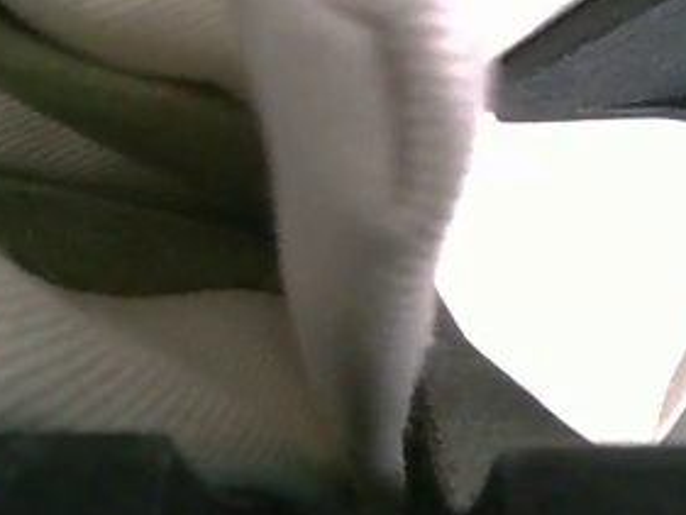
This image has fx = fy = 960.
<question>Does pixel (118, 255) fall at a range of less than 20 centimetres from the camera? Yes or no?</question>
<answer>Yes.</answer>
